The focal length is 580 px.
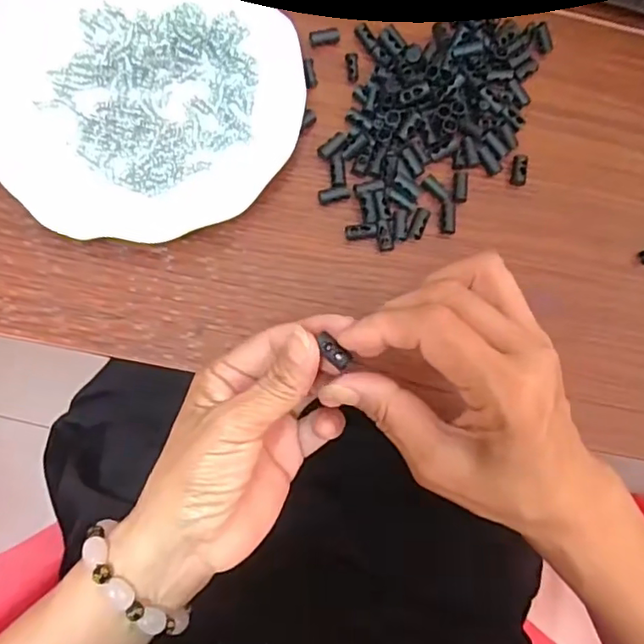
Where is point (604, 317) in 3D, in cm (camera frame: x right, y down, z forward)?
(17.7, -0.3, 36.2)

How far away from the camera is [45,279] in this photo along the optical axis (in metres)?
0.33

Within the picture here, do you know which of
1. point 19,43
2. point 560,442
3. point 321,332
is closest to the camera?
point 560,442

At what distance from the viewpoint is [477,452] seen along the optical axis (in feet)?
0.78

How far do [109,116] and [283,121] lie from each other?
0.10 m

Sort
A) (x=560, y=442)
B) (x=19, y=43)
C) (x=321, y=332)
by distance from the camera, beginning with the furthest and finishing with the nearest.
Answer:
1. (x=19, y=43)
2. (x=321, y=332)
3. (x=560, y=442)

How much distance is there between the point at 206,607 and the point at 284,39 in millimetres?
322

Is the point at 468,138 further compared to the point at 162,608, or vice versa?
the point at 468,138

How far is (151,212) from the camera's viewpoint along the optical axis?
0.32 metres

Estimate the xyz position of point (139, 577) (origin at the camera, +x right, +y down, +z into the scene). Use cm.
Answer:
(-8.0, 11.1, 25.1)

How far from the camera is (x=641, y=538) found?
0.27m

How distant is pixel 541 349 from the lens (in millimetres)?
230

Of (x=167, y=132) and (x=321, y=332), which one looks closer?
(x=321, y=332)

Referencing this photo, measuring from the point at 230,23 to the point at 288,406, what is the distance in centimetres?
23.8

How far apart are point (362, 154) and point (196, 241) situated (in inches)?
4.48

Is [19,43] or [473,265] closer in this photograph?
[473,265]

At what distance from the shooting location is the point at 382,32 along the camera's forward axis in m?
0.36

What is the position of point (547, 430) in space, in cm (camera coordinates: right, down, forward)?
(9.0, 4.3, 23.0)

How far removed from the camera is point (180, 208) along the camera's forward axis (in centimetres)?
32.3

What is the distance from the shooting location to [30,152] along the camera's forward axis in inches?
12.62

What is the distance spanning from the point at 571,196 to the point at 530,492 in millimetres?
223

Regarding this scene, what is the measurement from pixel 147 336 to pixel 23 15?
19.6 centimetres

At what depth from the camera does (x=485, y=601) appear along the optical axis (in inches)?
16.97
